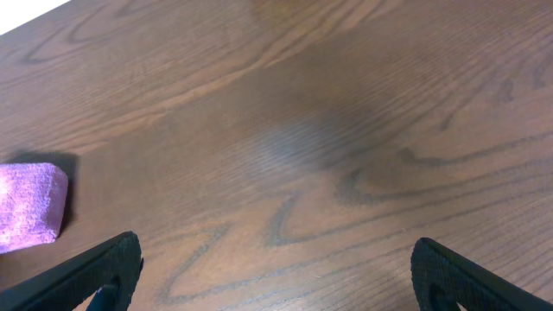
1. What is the lateral distance, with direction, from the gripper tips to the purple cloth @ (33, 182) in meters? No need to be exact. Number only. Use signs: + is right.
-0.30
2. Tell me whether the jaws would still fall short of the purple cloth once pushed 0.18 m along their axis. (yes/no)
yes
